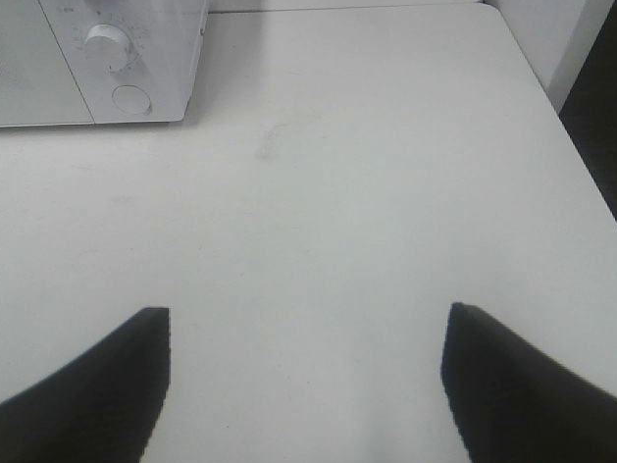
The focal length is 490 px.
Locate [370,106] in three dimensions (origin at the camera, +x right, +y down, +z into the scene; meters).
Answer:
(0.070, -0.141, 0.550)

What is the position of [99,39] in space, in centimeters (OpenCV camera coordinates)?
(-17.7, -16.3, 41.4)

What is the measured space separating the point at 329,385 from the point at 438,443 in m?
0.081

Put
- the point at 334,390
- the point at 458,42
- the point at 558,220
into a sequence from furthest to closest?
the point at 458,42 → the point at 558,220 → the point at 334,390

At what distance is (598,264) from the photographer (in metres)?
0.418

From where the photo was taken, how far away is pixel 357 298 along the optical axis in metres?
0.399

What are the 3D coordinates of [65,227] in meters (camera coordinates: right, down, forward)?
(-0.222, -0.004, 0.450)

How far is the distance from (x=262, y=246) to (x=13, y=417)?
360 mm

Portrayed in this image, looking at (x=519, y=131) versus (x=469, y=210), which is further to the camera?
(x=519, y=131)

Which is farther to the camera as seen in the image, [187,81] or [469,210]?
[187,81]

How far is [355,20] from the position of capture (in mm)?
660

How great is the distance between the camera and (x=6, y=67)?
1.484 feet

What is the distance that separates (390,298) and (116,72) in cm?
32.6

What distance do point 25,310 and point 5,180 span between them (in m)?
0.162

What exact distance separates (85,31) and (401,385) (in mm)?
391

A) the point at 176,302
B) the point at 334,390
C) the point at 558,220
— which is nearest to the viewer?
the point at 334,390

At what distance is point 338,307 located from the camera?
0.394 metres

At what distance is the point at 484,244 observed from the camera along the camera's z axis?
0.431 m

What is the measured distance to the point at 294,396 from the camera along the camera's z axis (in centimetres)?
35.2

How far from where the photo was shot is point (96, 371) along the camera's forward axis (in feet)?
0.283

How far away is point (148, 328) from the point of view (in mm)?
103

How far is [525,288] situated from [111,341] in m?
0.374

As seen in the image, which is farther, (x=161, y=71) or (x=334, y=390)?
(x=161, y=71)
